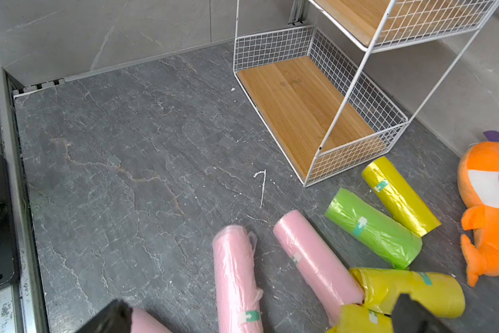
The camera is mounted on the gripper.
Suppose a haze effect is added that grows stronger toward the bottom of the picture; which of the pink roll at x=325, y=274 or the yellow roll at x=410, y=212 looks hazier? the pink roll
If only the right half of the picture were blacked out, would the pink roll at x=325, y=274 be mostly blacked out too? yes
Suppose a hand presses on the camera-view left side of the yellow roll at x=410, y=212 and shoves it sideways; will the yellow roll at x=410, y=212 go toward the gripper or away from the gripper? away from the gripper
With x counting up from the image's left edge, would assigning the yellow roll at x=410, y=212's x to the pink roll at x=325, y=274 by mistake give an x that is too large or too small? too large
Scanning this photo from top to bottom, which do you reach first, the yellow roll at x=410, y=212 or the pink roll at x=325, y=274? the yellow roll
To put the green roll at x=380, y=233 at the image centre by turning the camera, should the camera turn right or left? right
